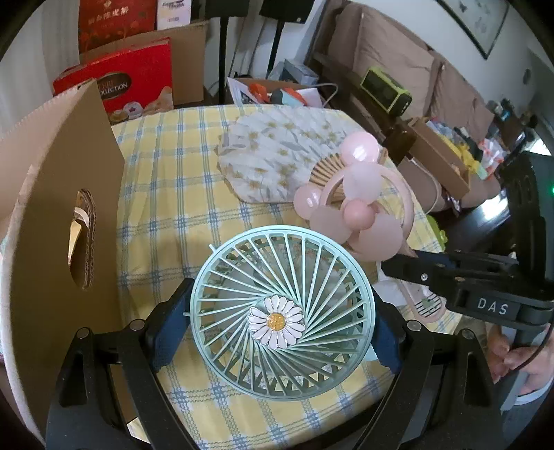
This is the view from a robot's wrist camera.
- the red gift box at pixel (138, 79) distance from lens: 35.8 centimetres
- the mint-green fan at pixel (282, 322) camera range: 9.1 centimetres
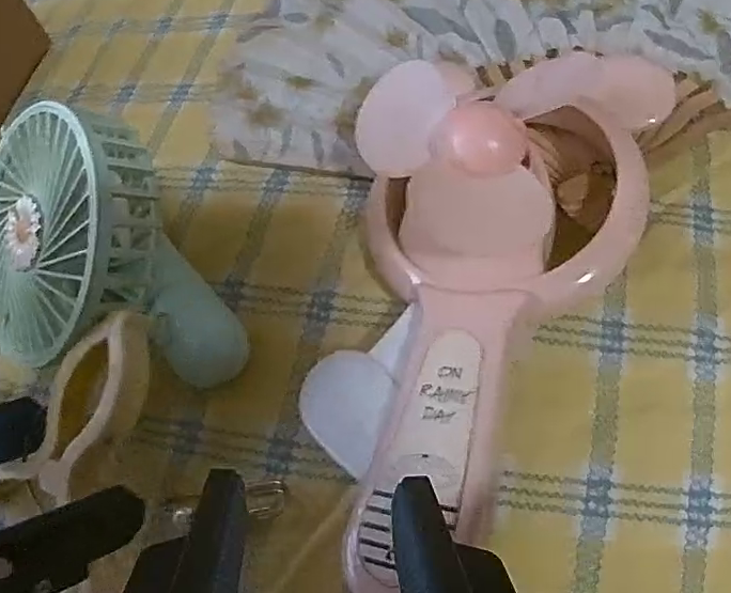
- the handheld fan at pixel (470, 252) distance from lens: 16.9 centimetres
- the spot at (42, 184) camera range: 17.1 centimetres
